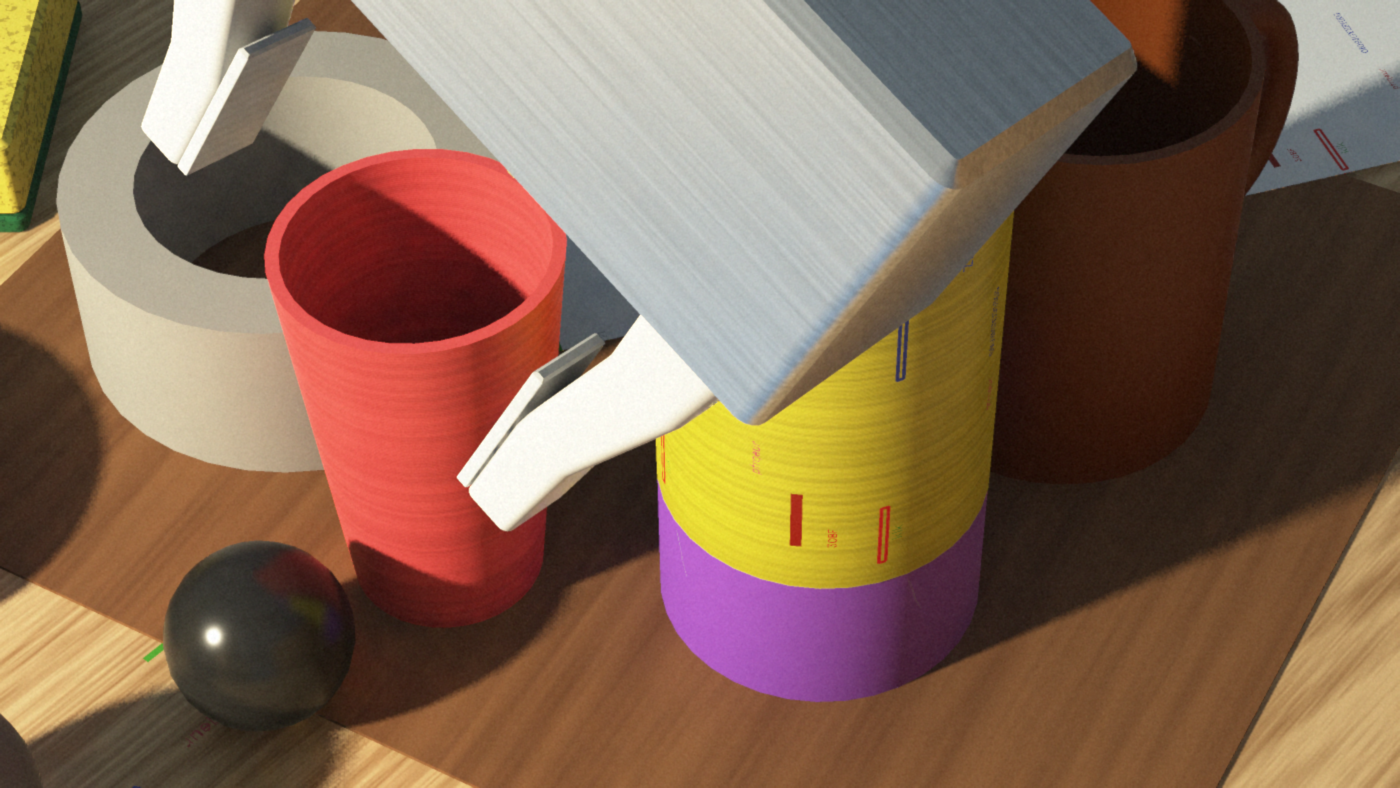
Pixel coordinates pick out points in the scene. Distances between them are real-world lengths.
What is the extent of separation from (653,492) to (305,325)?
13.0 centimetres

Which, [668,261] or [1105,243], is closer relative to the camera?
[668,261]

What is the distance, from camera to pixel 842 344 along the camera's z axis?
0.38 metres

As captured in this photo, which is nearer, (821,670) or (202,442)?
(821,670)

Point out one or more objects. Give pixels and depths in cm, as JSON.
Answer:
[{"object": "cup", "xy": [427, 401], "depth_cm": 61.3}]

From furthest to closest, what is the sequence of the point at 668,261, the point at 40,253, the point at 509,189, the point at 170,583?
the point at 40,253, the point at 170,583, the point at 509,189, the point at 668,261

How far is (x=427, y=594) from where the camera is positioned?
0.67m

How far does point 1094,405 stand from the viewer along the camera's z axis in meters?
0.69

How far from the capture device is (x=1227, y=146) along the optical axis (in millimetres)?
647

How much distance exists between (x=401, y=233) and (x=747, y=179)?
1.001 ft

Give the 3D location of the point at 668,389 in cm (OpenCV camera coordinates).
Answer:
(-0.4, -0.1, 40.5)

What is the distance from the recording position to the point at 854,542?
0.62 m

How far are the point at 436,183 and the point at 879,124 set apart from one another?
31.5 centimetres

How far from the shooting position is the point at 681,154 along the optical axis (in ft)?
1.20

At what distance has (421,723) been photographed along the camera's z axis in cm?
65.9

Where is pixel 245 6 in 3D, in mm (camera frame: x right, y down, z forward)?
(-68, -58, 432)

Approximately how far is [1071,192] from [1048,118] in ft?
0.94

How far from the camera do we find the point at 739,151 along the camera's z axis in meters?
0.36
